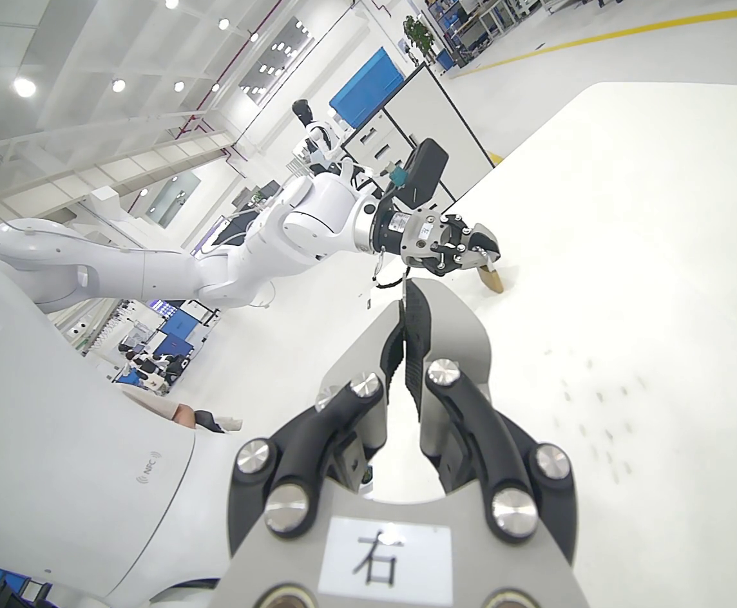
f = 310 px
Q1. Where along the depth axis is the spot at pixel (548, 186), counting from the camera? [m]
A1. 0.428

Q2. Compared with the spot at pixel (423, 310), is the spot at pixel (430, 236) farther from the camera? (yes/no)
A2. Yes

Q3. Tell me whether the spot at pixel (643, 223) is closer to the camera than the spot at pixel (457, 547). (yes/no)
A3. No

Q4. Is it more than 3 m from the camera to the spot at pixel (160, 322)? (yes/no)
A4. Yes

